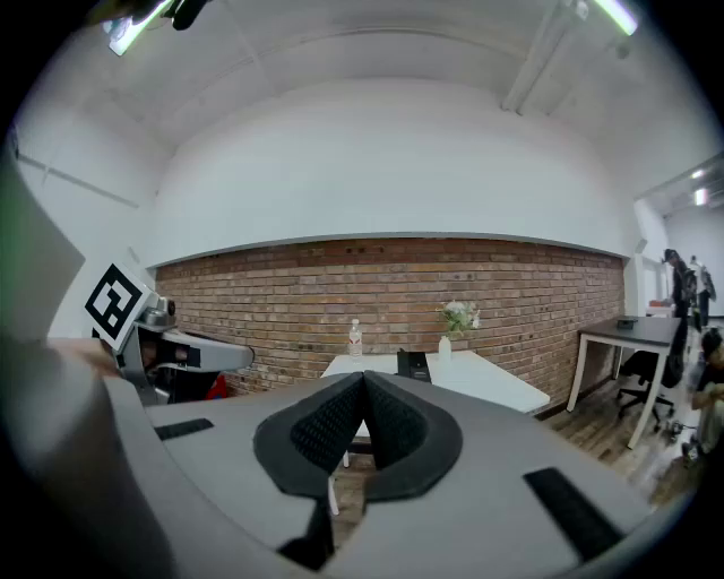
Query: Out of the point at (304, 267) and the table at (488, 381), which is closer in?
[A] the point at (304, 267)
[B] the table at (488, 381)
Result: [B]
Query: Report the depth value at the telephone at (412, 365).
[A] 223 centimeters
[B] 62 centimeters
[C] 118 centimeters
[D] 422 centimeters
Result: [B]
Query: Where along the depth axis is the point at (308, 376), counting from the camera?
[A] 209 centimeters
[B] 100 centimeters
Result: [B]
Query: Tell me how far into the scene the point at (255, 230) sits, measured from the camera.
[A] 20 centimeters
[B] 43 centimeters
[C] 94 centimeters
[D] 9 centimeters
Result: [C]
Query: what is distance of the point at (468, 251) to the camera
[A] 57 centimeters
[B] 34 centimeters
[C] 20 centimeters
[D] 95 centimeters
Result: [D]
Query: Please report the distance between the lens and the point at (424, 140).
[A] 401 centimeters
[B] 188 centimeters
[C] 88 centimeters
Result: [C]
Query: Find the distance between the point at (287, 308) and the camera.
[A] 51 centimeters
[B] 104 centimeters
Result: [B]
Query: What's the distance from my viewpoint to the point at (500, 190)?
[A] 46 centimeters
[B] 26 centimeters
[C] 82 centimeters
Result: [C]
